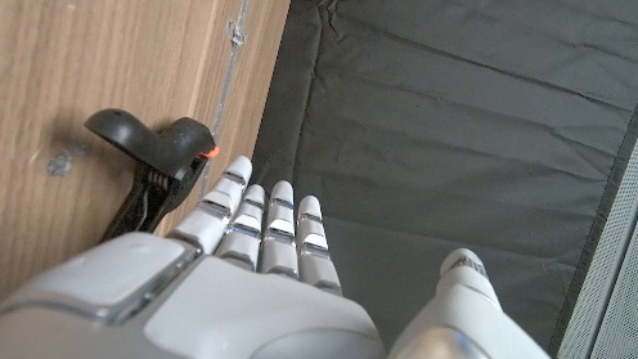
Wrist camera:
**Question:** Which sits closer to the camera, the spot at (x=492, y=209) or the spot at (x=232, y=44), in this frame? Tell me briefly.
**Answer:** The spot at (x=232, y=44).

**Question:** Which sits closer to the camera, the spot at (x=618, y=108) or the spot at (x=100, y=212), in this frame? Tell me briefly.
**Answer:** The spot at (x=100, y=212).

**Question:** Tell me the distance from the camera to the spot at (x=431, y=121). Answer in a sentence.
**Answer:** The spot at (x=431, y=121) sits about 63.9 cm away.

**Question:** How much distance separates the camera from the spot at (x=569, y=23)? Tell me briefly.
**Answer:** Depth: 64.8 cm.

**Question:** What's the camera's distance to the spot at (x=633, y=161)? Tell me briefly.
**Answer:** 67.0 cm.

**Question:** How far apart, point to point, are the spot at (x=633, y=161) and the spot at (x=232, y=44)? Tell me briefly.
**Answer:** Best guess: 90.6 cm.

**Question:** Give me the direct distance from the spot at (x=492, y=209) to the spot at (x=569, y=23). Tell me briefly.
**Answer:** Approximately 40.3 cm.

